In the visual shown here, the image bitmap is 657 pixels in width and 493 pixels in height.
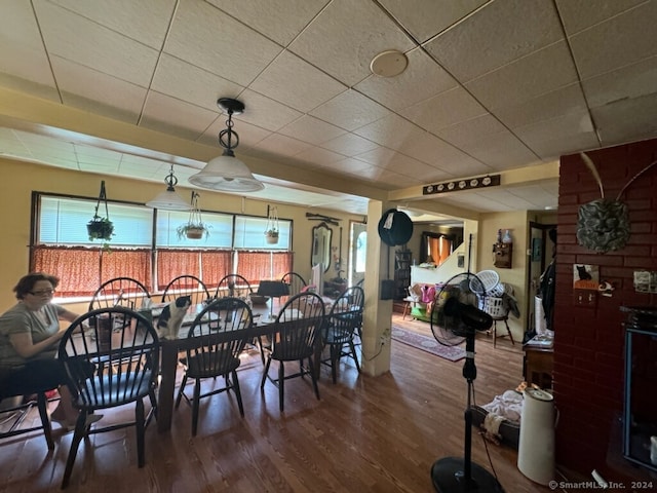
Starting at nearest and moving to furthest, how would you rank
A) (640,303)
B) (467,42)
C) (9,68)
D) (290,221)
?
(467,42)
(9,68)
(640,303)
(290,221)

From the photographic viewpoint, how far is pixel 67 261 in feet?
11.2

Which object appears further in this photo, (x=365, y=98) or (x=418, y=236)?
(x=418, y=236)

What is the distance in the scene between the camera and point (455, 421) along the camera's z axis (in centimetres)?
244

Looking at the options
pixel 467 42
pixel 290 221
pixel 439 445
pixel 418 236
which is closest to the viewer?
pixel 467 42

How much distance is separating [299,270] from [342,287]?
100 cm

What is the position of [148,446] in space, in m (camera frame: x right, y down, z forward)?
(-1.32, 1.46, 2.02)

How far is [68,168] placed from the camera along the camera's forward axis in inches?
132

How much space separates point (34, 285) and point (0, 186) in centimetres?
209

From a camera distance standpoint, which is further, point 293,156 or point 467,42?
point 293,156

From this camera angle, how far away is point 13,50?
1152mm

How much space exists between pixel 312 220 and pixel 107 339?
4220 mm

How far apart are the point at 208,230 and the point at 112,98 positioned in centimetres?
319

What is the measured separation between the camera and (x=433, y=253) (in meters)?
8.00

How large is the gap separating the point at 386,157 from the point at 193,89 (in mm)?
1442

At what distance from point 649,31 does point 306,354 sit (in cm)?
286

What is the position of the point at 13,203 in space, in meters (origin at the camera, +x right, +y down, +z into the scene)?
(-3.53, -0.48, 3.09)

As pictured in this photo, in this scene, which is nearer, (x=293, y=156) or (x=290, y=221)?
(x=293, y=156)

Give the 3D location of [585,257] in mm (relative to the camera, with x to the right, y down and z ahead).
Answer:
(1735, 73, 1859)

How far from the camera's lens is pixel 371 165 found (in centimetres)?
249

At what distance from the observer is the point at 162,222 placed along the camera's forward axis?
13.6ft

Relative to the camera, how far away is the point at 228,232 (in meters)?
4.79

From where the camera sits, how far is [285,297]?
13.1 ft
